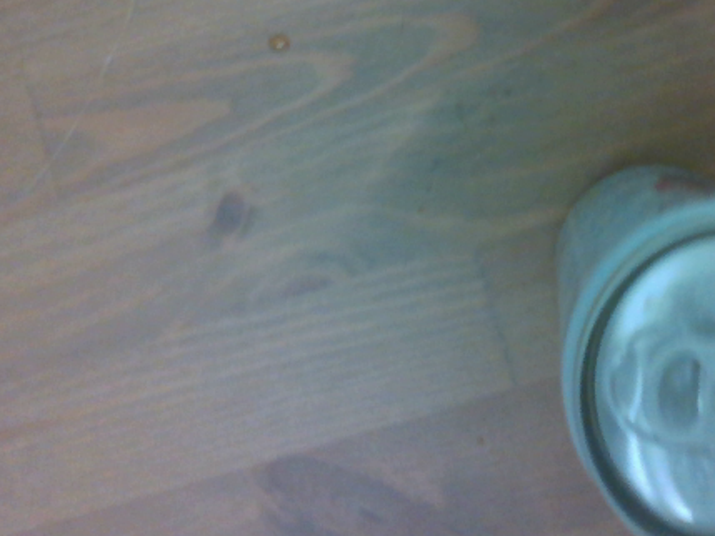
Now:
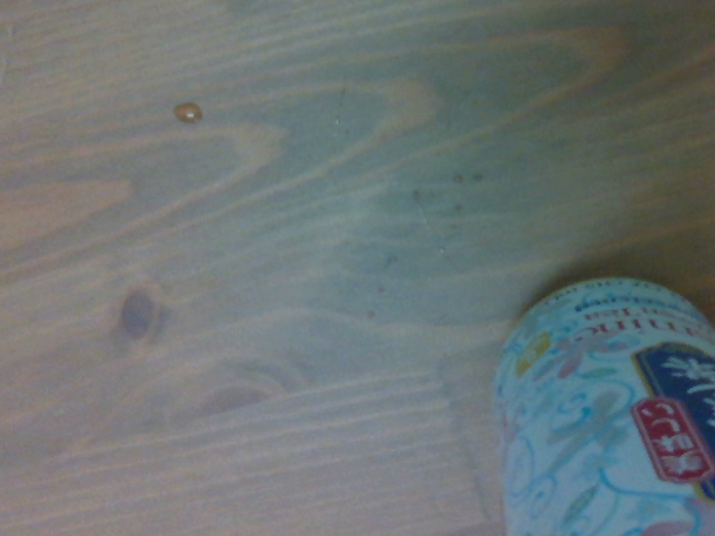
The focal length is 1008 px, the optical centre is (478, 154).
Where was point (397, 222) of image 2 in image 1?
[444, 129]
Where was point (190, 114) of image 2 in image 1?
[280, 43]
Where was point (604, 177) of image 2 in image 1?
[609, 89]
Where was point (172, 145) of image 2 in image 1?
[264, 69]
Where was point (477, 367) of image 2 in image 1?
[508, 247]
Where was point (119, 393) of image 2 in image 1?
[212, 276]
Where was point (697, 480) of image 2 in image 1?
moved
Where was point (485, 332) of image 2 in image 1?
[515, 218]
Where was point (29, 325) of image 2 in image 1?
[140, 220]
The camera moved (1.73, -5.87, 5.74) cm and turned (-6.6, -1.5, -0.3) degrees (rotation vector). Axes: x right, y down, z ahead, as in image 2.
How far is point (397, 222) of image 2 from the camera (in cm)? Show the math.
In image 1: (444, 129)
Lens distortion: small
With the camera's turn undone = (444, 129) rotated by (6.6, 1.5, 0.3) degrees = (471, 12)
Disparity in y = 12 − 222 = -210 px
Pixels from centre = 12 − 154 = -142 px
Depth = (focal length × move down − pixels from centre × move ahead) ÷ disparity = (1008 × (-5.87) − (-142) × 5.74) ÷ (-210) = (-5916.96 − (-815.08)) ÷ (-210) = -5101.88 ÷ (-210) = 24.3 cm
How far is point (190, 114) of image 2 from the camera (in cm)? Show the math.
In image 1: (280, 43)
Lens distortion: small
With the camera's turn undone = (280, 43) rotated by (6.6, 1.5, 0.3) degrees = (305, -77)
Disparity in y = -77 − 114 = -191 px
Pixels from centre = -77 − 154 = -231 px
Depth = (focal length × move down − pixels from centre × move ahead) ÷ disparity = (1008 × (-5.87) − (-231) × 5.74) ÷ (-191) = (-5916.96 − (-1325.94)) ÷ (-191) = -4591.02 ÷ (-191) = 24.0 cm
